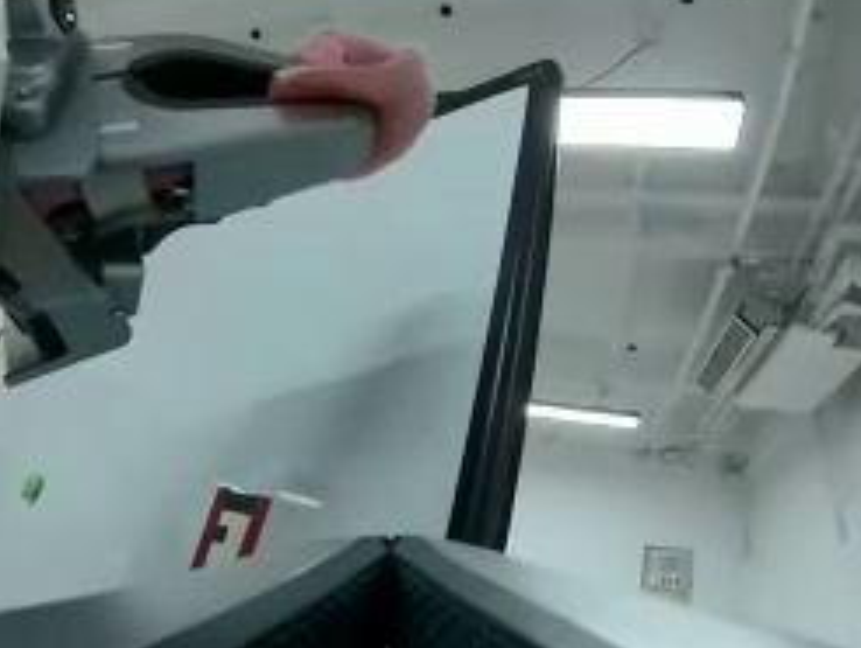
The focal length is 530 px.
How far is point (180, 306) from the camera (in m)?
0.50
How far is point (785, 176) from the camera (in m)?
2.42
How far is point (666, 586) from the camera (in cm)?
383.7
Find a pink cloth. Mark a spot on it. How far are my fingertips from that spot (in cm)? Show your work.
Where the fingertips would meet: pixel (362, 526), depth ≈ 10.7 cm
Pink cloth: pixel (351, 71), depth ≈ 18.7 cm
Ahead = object depth − fingertip depth = 18.7 − 10.7 = 8.0 cm
Right of the fingertips ≈ -0.9 cm
Down from the fingertips ≈ -12.9 cm
Distance = √(ahead² + right² + down²) = √(8.0² + (-0.9)² + (-12.9)²) = 15.2 cm
